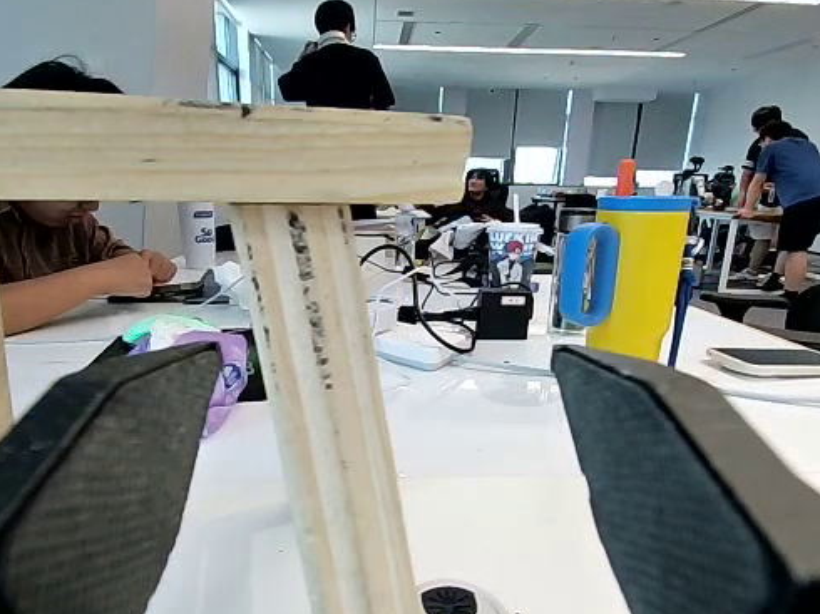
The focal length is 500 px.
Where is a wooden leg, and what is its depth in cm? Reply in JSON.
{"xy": [312, 323], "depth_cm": 15.5}
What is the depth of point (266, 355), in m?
0.155
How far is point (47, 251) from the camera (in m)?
0.920
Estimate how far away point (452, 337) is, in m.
0.709
